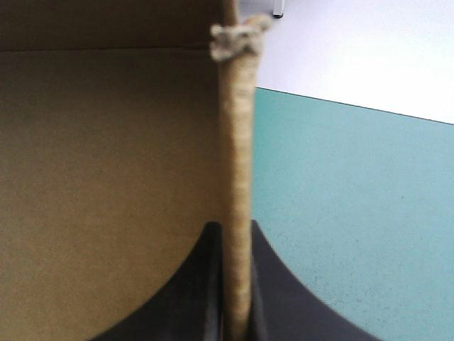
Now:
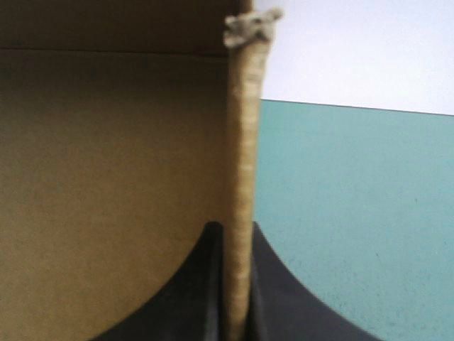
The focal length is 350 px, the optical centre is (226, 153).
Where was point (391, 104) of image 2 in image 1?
[393, 108]
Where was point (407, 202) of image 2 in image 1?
[392, 197]
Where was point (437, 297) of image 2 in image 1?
[403, 281]
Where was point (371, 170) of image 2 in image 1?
[364, 166]
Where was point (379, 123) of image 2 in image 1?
[379, 125]
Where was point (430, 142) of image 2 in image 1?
[425, 146]
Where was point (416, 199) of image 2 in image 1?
[400, 196]
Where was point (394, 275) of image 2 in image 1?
[367, 258]
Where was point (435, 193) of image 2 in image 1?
[419, 192]
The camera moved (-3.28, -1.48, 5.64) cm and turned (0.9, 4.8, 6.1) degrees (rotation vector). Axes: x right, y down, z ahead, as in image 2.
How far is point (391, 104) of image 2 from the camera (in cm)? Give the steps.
Same point in image 1: (393, 108)
Lens distortion: small
Without the rotation = (393, 108) rotated by (-0.9, -4.8, -6.1) degrees = (353, 100)
Parallax in x = 353 - 391 = -38 px
Pixels from centre = 353 - 226 = 127 px
Depth = (focal length × move right - pixels from centre × move ahead) / parallax = (350 × (-3.28) - 127 × 5.64) / (-38) = (-1148 - 716.28) / (-38) = -1864.28 / (-38) = 49.1 cm
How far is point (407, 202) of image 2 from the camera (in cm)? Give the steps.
Same point in image 1: (392, 197)
Lens distortion: small
Without the rotation = (392, 197) rotated by (-0.9, -4.8, -6.1) degrees = (362, 185)
Parallax in x = 362 - 407 = -45 px
Pixels from centre = 362 - 226 = 136 px
Depth = (focal length × move right - pixels from centre × move ahead) / parallax = (350 × (-3.28) - 136 × 5.64) / (-45) = (-1148 - 767.04) / (-45) = -1915.04 / (-45) = 42.6 cm
